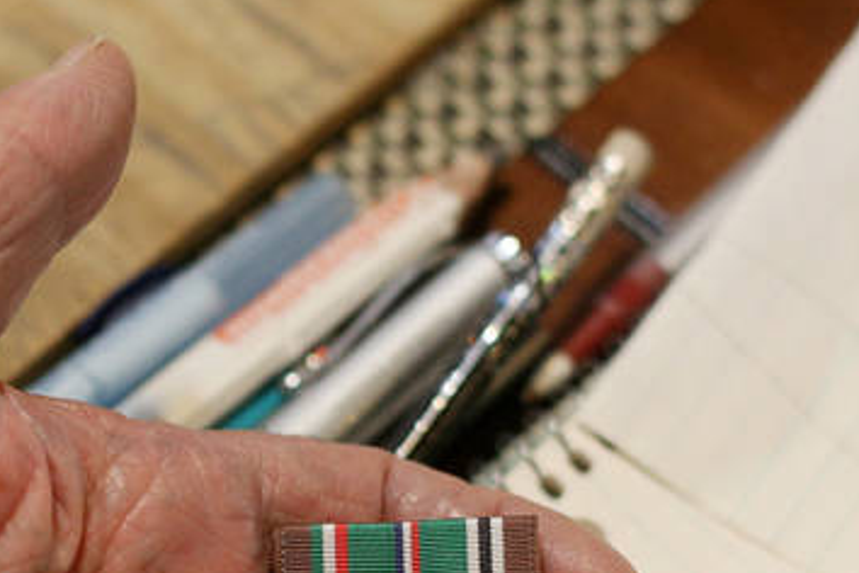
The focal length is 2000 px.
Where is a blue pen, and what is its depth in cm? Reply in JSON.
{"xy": [200, 294], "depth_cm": 30.4}
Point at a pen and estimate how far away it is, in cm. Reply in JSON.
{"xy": [309, 299], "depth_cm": 29.6}
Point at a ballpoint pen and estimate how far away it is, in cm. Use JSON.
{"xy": [530, 287], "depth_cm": 29.4}
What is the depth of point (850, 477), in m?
0.299
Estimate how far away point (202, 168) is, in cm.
31.9
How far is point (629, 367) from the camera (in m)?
0.305
